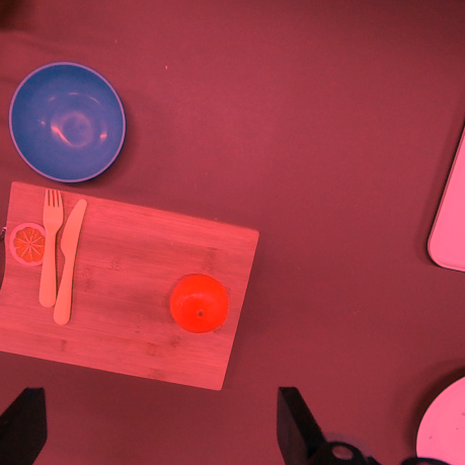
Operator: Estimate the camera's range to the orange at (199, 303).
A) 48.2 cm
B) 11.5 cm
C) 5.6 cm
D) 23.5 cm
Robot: A
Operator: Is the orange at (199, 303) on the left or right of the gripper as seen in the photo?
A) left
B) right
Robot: B
